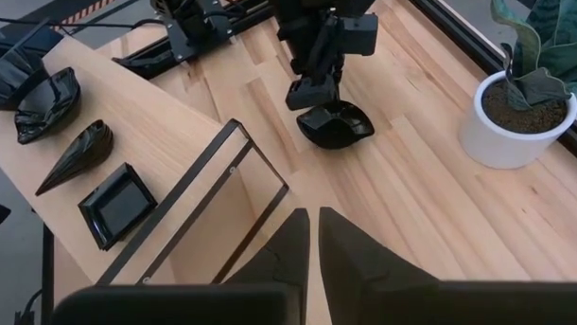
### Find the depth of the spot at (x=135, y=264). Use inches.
10.9 inches

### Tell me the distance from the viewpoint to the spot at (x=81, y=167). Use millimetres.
327 millimetres

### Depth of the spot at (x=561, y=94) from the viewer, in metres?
0.256 metres

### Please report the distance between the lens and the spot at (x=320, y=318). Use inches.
14.0 inches

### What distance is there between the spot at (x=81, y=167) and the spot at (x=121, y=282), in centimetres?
13.7 centimetres

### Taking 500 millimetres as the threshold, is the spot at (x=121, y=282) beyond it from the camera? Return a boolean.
false

